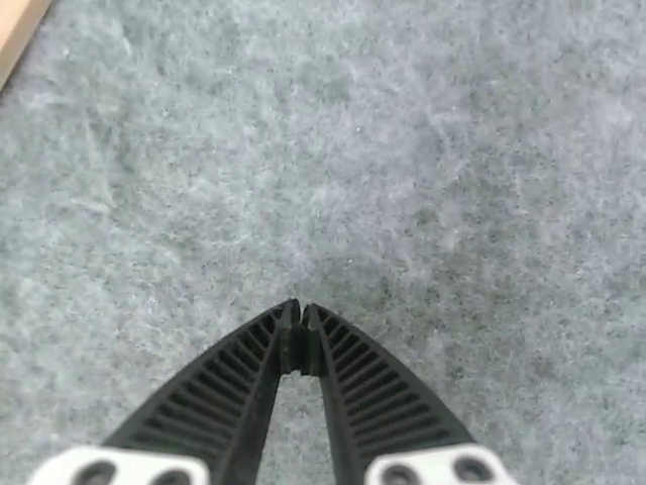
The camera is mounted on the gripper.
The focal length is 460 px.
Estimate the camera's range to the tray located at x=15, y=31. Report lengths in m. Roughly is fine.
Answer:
Approx. 0.15 m.
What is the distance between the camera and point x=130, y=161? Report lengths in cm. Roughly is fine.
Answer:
Approx. 15 cm.
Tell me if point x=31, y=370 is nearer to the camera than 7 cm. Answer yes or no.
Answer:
No.
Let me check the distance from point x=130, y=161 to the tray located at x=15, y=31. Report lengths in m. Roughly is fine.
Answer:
Approx. 0.05 m.
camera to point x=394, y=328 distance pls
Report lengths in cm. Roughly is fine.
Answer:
Approx. 16 cm.
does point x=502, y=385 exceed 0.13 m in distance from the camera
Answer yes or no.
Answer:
Yes.
